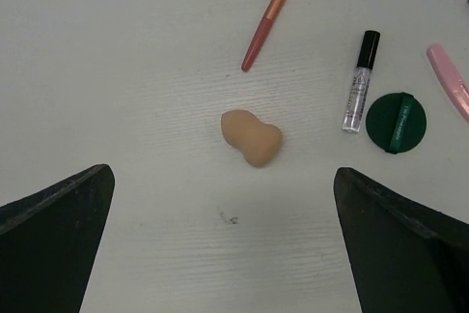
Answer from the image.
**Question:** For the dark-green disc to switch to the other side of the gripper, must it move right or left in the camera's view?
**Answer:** left

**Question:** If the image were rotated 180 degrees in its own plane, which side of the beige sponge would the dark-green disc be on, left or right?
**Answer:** left

